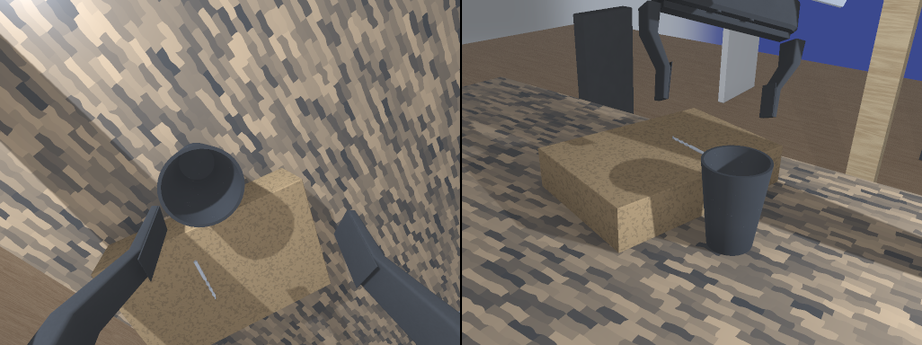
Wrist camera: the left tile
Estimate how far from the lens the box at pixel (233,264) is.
25.3 centimetres.
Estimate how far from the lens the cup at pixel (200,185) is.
25.1 centimetres.
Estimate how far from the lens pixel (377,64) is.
27.9 centimetres.
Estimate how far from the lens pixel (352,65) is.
27.2 centimetres.
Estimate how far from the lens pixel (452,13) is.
28.2 centimetres.
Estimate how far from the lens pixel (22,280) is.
114.7 centimetres.
